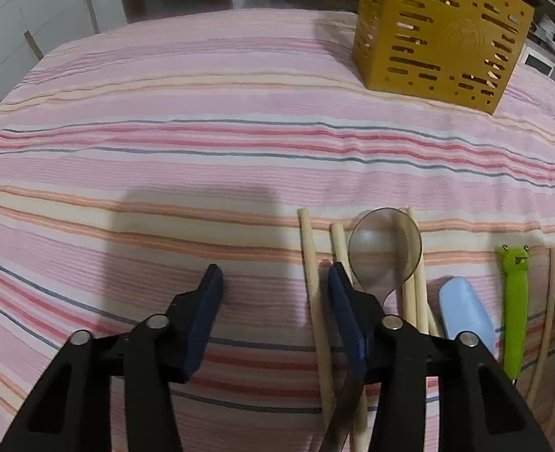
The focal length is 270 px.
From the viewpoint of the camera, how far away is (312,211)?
0.14m

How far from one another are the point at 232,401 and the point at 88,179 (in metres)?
0.16

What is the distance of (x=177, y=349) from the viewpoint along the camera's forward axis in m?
0.07

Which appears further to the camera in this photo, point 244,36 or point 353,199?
point 244,36

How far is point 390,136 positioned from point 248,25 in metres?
0.23

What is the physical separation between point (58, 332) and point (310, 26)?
37.1 centimetres

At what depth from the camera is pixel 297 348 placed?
10.8 cm

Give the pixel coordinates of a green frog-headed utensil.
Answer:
[515, 302]

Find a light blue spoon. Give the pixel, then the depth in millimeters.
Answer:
(468,320), 101 millimeters

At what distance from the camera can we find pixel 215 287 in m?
0.11

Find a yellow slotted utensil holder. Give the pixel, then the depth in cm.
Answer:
[437,34], 14.5 cm

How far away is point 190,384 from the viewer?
0.323ft

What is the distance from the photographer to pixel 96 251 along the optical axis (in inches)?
4.97

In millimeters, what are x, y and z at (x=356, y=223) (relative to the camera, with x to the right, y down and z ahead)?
(41, -1, 137)

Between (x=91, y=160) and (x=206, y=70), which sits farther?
(x=206, y=70)

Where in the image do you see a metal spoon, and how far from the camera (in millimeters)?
(384, 252), 126 millimeters

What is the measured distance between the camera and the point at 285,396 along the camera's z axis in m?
0.10

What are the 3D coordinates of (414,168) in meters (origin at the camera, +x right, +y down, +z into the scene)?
(0.087, -0.035, 0.154)

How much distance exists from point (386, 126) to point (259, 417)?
0.19 m

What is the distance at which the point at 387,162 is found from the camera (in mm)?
157

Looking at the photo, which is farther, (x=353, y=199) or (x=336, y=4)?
(x=336, y=4)
